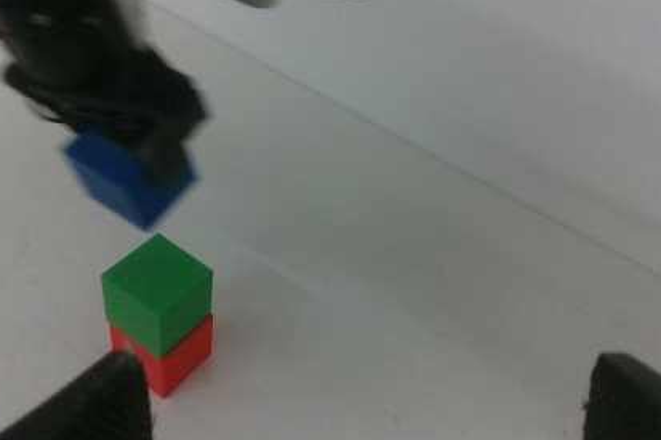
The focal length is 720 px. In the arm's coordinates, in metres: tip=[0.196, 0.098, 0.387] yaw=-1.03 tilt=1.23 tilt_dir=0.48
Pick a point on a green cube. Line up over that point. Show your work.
Green cube: at (156, 292)
Going straight down, the gripper lands: below the image
Gap right in the image ~ -0.079 m
Gap up in the image ~ 0.248 m
Image right, in the arm's axes = (cos(yaw), sin(yaw)) = (cos(-1.03), sin(-1.03)) = (0.515, -0.857)
Image up, in the arm's axes = (-sin(yaw), cos(yaw)) = (0.857, 0.515)
Move = gap right * image right + gap up * image up = -0.079 * (0.515, -0.857) + 0.248 * (0.857, 0.515) = (0.172, 0.195) m
New position = tip + move = (0.196, 0.098) + (0.172, 0.195) = (0.368, 0.293) m
Length of the move = sqrt(0.172**2 + 0.195**2) = 0.260 m
Lined up before moving (within 0.02 m)? 0.260 >= 0.02, so no
